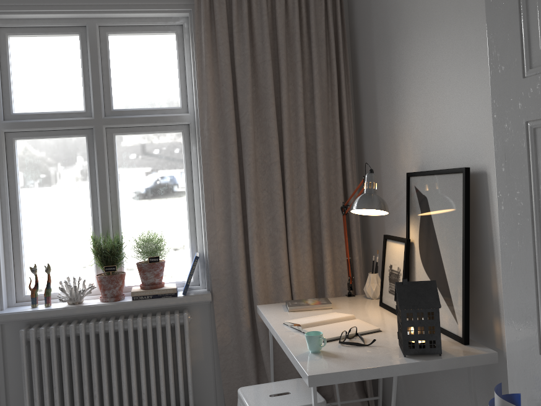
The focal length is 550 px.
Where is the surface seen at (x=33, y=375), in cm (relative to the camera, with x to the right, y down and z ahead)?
(-118, 86, 275)

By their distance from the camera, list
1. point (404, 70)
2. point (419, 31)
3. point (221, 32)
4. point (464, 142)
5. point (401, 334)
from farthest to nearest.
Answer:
1. point (221, 32)
2. point (404, 70)
3. point (419, 31)
4. point (464, 142)
5. point (401, 334)

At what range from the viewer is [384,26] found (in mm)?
2635

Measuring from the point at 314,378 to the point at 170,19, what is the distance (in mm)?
2162

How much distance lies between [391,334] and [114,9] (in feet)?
7.06

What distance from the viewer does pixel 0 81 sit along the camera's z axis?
9.51ft

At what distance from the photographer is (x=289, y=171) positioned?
2954mm

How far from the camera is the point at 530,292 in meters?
1.45

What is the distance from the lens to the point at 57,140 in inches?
118

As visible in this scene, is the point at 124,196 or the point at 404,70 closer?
the point at 404,70

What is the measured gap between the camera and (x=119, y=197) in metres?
3.05

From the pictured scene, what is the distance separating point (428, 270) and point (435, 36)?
3.04 ft

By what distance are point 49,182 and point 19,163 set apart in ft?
0.62

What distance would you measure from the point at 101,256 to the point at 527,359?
6.90 ft

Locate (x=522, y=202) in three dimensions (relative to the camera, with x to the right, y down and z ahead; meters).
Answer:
(0.66, 0.00, 1.45)

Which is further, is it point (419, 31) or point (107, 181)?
point (107, 181)

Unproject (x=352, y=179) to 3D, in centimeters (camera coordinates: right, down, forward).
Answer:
(45, -13, 300)

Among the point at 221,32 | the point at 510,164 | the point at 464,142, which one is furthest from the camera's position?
the point at 221,32

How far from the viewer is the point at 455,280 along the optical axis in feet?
6.48

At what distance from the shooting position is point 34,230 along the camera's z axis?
2977mm

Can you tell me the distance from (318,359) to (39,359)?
66.2 inches

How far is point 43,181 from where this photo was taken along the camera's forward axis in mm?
2980

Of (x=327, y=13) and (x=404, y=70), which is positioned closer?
(x=404, y=70)
